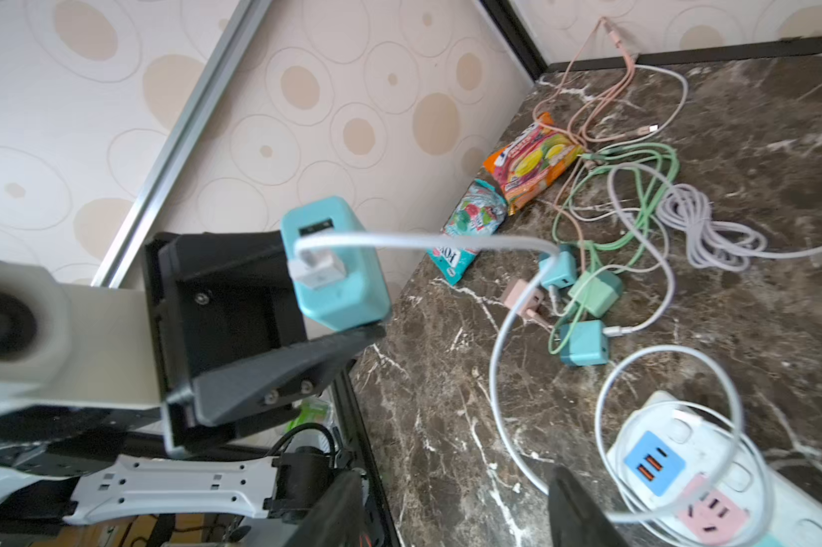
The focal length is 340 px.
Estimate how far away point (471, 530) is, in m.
0.392
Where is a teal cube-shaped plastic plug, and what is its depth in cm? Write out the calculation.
Pixel: (586, 349)
Edge pixels: (566, 343), (607, 342)
Size in pixels = sqrt((607 - 566)**2 + (343 - 342)**2) = 41 px
Real size ~ 4.1 cm
Distance from the camera = focal length * real size / size in pixels = 340 * 4.1 / 41 = 34.0 cm
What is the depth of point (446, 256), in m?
0.604
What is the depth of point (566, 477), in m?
0.087
